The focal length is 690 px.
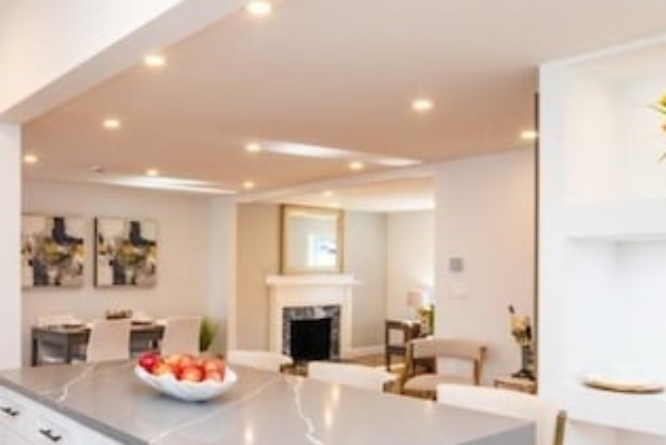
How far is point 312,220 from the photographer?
10.8 meters

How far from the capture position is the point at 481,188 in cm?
648

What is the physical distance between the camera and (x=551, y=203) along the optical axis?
3.56m

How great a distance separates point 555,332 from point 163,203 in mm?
6527

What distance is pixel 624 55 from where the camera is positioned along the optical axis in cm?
345

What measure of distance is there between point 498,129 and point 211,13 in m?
3.40

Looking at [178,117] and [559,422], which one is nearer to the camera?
[559,422]

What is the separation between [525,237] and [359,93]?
2555mm

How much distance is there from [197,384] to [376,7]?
5.41ft

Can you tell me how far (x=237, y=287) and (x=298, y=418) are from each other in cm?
757

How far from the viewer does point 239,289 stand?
9675mm

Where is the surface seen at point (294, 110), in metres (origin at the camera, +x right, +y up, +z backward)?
(-0.27, 0.72, -4.60)

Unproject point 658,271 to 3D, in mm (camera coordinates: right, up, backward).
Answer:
(1640, -261, -3750)

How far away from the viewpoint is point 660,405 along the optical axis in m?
3.18

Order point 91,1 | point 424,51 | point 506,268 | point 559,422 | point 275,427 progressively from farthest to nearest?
point 506,268 → point 424,51 → point 91,1 → point 559,422 → point 275,427

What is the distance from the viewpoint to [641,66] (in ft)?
11.9

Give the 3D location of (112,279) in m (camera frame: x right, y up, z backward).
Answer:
(-2.76, -0.71, -8.37)

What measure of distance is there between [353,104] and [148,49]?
6.53 feet

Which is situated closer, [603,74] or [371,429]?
[371,429]

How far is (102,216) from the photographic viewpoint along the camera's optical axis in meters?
8.42

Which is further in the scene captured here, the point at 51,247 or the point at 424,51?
the point at 51,247

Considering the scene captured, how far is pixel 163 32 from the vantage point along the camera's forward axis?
2483 mm

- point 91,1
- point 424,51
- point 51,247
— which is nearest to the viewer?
point 91,1
